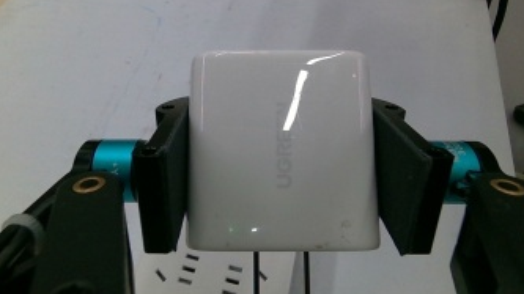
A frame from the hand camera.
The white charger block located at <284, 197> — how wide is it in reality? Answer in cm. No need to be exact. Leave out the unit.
4
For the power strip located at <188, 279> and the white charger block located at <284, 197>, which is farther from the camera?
power strip
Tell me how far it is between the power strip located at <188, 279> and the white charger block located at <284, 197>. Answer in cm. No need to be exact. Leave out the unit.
14
